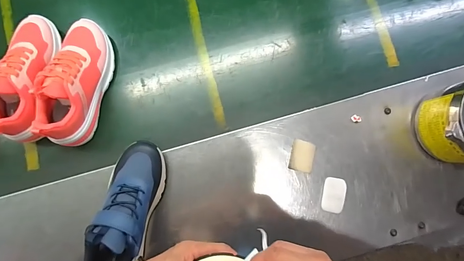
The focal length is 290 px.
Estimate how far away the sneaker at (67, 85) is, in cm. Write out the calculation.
Opposite edges: (91, 20), (53, 142)
True size parallel to the image plane ~ 22.0 cm
Size in pixels = sqrt((91 - 53)**2 + (142 - 20)**2) = 128 px
Distance from the camera = focal length * true size / size in pixels = 290 * 22.0 / 128 = 49.8 cm
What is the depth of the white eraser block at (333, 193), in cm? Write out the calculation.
Opposite edges: (336, 178), (331, 212)
True size parallel to the image plane ~ 6.2 cm
Size in pixels = sqrt((336 - 331)**2 + (212 - 178)**2) = 34 px
Distance from the camera = focal length * true size / size in pixels = 290 * 6.2 / 34 = 52.9 cm
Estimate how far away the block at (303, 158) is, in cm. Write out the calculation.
Opposite edges: (305, 140), (299, 171)
True size parallel to the image plane ~ 5.5 cm
Size in pixels = sqrt((305 - 299)**2 + (171 - 140)**2) = 32 px
Distance from the camera = focal length * true size / size in pixels = 290 * 5.5 / 32 = 49.8 cm
